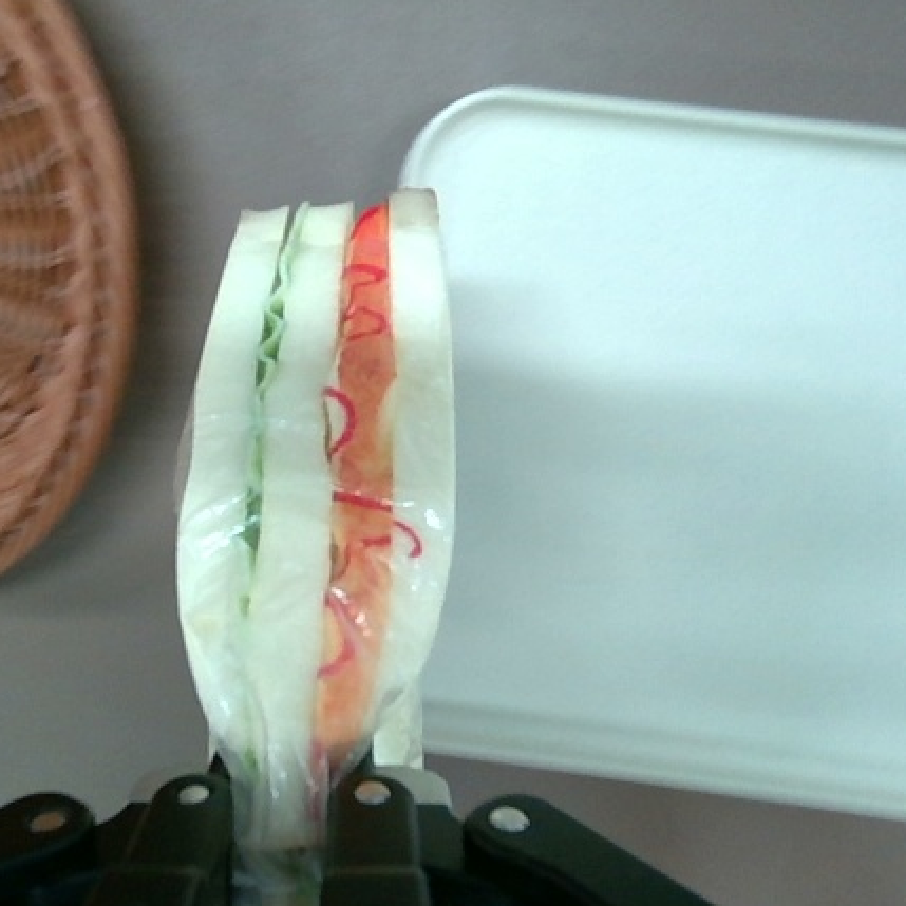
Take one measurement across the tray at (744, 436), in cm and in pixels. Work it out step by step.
Physical size ≈ 27.9 cm
Edges: (720, 110), (720, 790)
Size in the image = 790 − 110 = 680 px
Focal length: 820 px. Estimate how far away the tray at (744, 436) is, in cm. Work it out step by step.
Distance from the camera = focal length × physical size ÷ size in the image = 820 × 27.9 ÷ 680 = 33.6 cm
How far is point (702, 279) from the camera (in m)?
0.297
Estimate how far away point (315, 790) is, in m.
0.133
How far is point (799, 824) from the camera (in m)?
0.365
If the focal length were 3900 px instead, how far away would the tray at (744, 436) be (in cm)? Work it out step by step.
Distance from the camera = focal length × physical size ÷ size in the image = 3900 × 27.9 ÷ 680 = 160.0 cm
